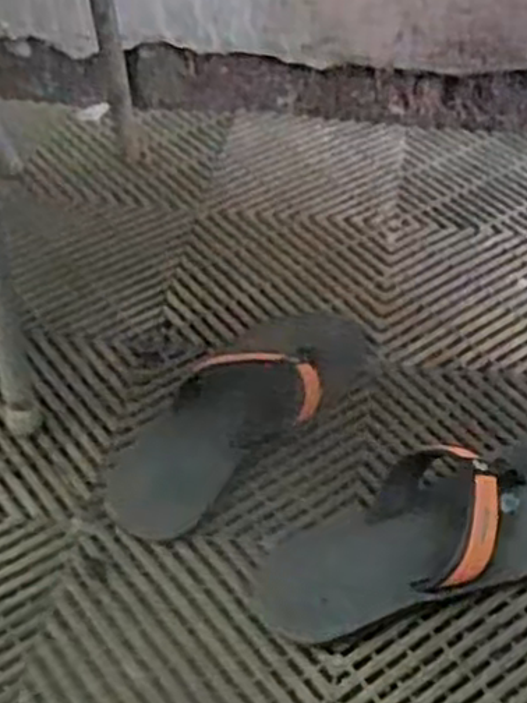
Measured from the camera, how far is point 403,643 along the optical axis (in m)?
0.628

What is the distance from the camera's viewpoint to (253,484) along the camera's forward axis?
0.746 meters

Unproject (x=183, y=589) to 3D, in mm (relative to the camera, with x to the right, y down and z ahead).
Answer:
(-56, 170, 670)

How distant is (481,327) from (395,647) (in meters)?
0.345

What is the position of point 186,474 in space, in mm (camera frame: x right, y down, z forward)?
(-58, 96, 727)

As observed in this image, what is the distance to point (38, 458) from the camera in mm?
776

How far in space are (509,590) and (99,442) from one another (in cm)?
34.9

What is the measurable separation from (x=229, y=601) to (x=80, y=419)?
0.742 ft

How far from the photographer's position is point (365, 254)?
94.6cm

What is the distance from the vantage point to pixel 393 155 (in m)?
1.076

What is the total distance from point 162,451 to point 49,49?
0.753 m

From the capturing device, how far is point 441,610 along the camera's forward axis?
643mm

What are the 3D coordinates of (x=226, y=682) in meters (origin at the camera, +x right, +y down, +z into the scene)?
(-0.024, 0.221, 0.619)

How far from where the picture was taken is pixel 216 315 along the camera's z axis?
0.895 metres

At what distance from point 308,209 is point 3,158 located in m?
0.341

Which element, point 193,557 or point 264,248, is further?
point 264,248

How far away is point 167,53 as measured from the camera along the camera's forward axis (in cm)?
126.7

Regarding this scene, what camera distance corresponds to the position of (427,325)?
2.849 feet

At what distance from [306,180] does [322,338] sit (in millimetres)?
258
